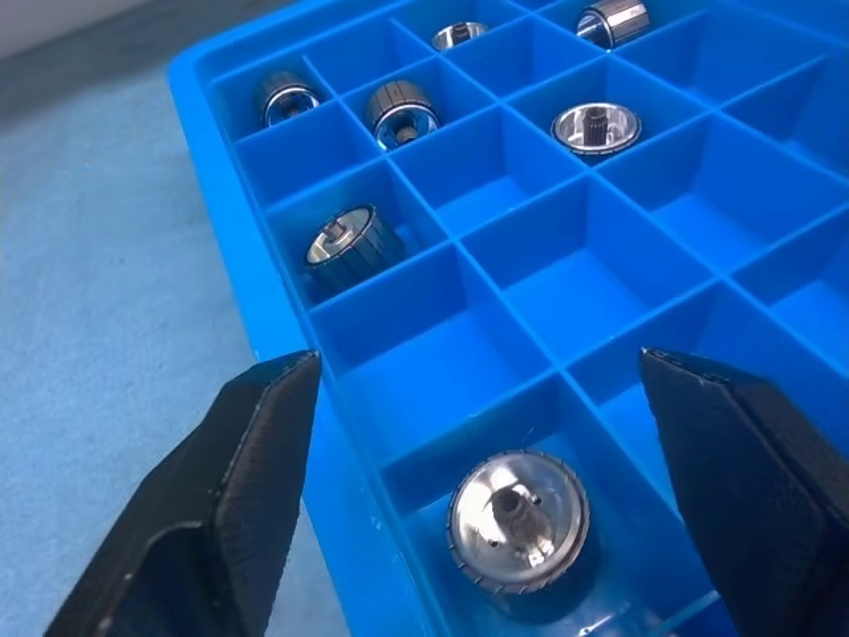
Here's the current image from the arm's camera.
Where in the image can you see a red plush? This image doesn't seem to have a red plush in it.
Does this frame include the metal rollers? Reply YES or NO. YES
